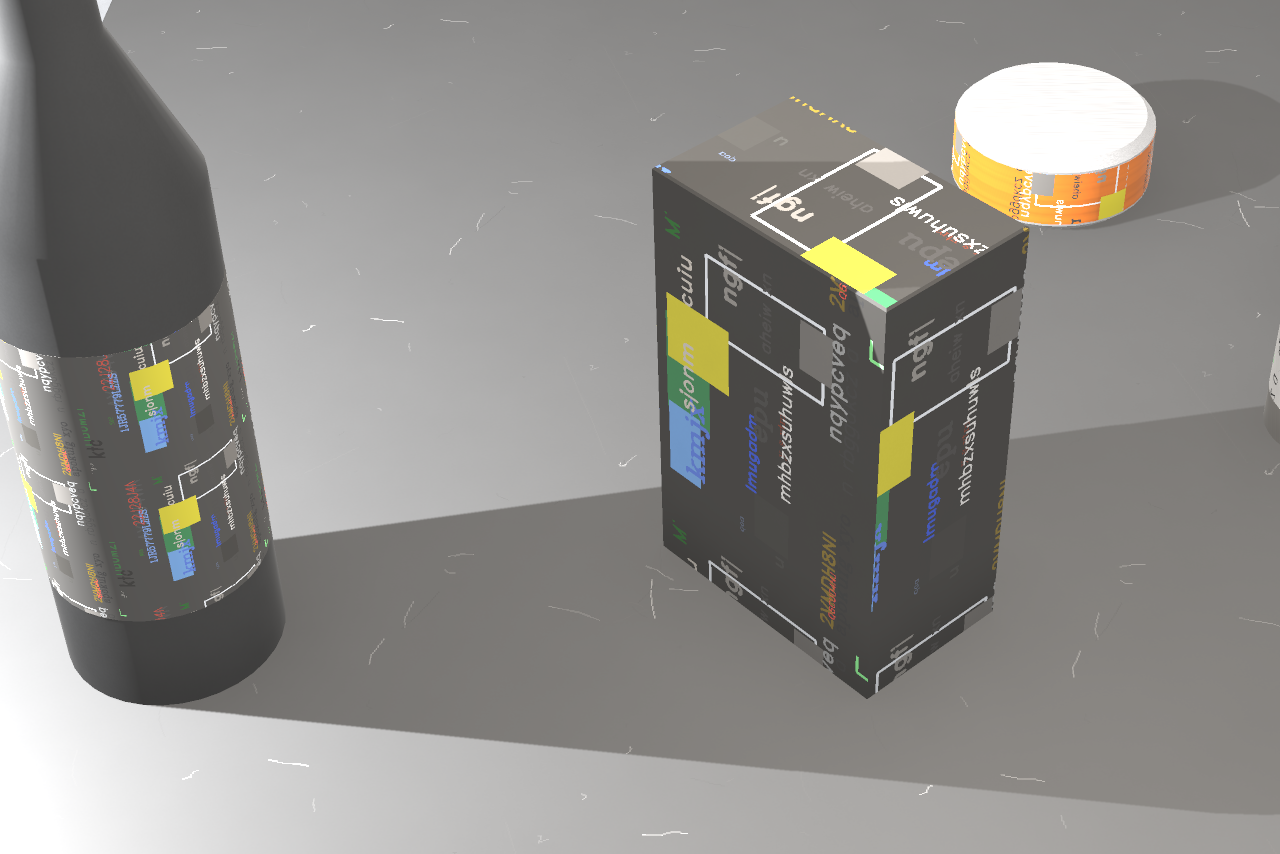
Q1. Tell me how wide the box is. In m, please.
A1. 0.120 m

Q2. Looking at this photo, is the can or the box farther from where the picture was taken?
A2. the can

Q3. What would the box measure tip to tip? In m, please.
A3. 0.179 m

Q4. Measure the width of the can from the image. In m, please.
A4. 0.083 m

